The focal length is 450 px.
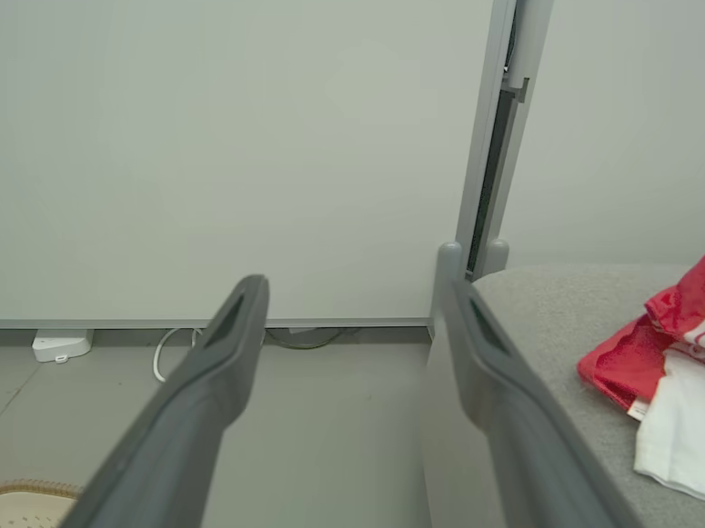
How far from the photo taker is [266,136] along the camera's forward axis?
641 mm

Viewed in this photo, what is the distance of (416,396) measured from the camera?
0.773 meters

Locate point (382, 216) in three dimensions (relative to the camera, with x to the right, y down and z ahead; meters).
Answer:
(0.047, -0.076, 0.715)

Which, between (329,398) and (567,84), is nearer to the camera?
(567,84)

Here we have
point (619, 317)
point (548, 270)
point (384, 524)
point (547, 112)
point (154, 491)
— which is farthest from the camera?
point (547, 112)

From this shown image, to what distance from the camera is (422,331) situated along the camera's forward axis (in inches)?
36.44

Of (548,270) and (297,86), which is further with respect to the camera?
(297,86)

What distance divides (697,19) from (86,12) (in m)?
0.804

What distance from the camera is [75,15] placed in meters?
0.553

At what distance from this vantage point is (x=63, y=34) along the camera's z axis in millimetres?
564

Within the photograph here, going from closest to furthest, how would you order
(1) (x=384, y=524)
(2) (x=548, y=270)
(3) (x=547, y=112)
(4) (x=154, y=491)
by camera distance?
(4) (x=154, y=491), (2) (x=548, y=270), (1) (x=384, y=524), (3) (x=547, y=112)

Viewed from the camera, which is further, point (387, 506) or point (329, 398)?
point (329, 398)

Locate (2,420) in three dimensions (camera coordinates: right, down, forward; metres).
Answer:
(-0.565, 0.252, 0.698)

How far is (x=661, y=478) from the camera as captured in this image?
0.789ft

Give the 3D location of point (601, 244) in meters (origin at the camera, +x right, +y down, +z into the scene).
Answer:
(0.434, -0.035, 0.763)

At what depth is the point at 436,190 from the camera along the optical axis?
0.696 metres

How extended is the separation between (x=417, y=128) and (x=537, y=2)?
0.220m

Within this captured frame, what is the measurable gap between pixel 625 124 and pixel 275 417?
0.712 metres

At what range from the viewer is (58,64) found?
0.581 metres

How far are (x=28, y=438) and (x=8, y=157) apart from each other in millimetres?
427

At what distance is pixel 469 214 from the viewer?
2.370ft

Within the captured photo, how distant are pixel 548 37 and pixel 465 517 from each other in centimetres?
59.0

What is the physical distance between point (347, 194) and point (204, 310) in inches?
13.26
